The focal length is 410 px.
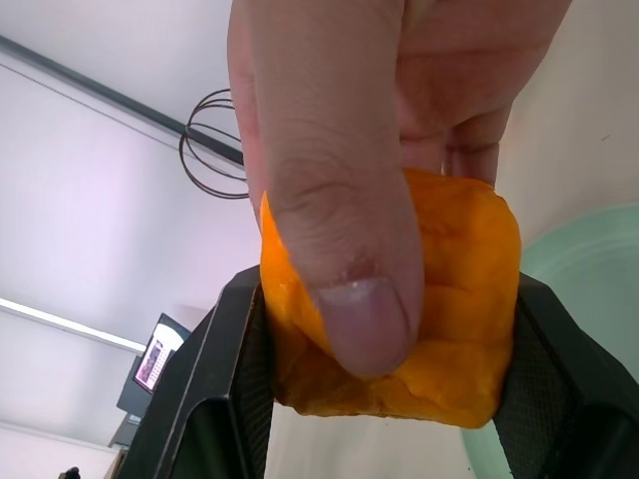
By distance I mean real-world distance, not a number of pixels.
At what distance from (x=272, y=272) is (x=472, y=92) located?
7.5 centimetres

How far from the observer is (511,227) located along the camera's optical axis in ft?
0.249

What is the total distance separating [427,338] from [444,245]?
1.8 cm

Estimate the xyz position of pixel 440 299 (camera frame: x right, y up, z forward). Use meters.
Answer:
(0.021, -0.010, 0.071)

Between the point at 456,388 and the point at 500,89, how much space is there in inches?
3.16

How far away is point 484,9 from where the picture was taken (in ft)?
0.299

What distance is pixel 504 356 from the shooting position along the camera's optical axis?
7.3 centimetres

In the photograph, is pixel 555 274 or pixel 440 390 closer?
pixel 440 390

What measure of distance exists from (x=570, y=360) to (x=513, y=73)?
3.00 inches

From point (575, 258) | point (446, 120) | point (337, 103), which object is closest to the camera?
point (337, 103)

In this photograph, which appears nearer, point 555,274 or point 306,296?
point 306,296

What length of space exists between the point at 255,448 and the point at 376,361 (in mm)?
25

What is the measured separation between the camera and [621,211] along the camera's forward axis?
0.797 feet

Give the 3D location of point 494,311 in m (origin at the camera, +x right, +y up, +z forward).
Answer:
(0.030, -0.012, 0.071)

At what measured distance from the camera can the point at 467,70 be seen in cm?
10.3

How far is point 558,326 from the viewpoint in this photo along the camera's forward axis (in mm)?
71

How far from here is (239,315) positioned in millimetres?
70

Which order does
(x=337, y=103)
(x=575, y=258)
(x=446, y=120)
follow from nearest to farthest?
1. (x=337, y=103)
2. (x=446, y=120)
3. (x=575, y=258)

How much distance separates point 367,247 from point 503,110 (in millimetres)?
96

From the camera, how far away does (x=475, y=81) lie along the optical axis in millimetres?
106

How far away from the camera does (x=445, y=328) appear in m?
0.073

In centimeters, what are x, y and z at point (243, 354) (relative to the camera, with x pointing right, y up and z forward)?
(-1.2, -1.8, 6.4)

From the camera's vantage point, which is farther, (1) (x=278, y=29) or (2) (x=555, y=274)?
(2) (x=555, y=274)
